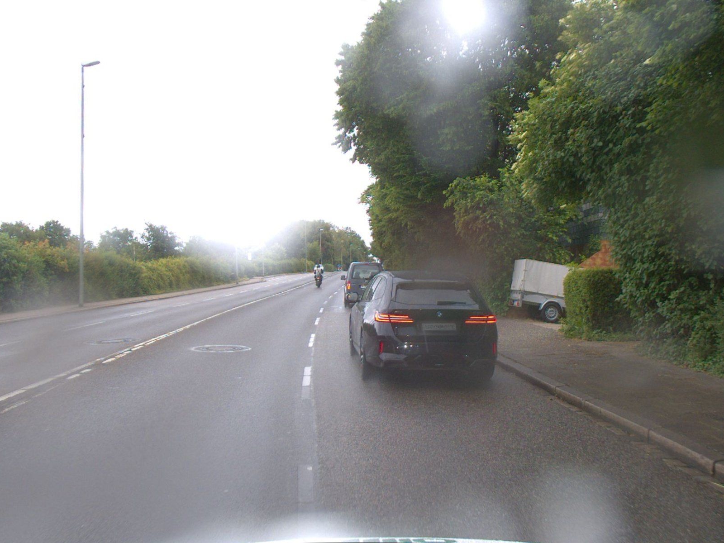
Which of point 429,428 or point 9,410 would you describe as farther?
point 429,428

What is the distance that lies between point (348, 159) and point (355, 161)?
1.22 feet

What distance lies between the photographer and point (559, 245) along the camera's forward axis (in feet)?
73.5

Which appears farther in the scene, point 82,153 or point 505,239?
point 82,153

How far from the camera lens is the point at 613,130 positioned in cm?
1112

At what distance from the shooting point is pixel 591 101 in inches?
442

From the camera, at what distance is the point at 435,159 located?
28.0 meters

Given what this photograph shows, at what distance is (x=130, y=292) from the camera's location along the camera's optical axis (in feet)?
139

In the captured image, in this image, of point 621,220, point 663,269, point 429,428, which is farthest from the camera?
point 621,220

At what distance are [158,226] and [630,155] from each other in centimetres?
5880

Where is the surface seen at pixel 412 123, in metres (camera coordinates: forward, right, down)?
(28.02, 1.93, -5.41)

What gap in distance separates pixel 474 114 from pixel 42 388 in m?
21.5

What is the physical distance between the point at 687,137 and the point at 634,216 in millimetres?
1322

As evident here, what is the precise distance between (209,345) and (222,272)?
56411 mm

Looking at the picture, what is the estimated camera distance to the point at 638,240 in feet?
37.6

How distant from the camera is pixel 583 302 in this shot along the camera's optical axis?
1514 centimetres

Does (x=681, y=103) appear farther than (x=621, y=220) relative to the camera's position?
No

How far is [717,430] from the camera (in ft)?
21.7

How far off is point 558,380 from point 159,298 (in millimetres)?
34526

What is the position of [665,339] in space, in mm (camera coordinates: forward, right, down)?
(11488, 4769, 1012)

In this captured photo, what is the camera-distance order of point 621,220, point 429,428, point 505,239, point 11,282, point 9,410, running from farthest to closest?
point 11,282 > point 505,239 > point 621,220 > point 429,428 > point 9,410

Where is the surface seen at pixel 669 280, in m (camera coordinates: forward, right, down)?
(10.85, 4.56, 0.12)

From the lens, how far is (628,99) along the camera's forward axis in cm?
1040
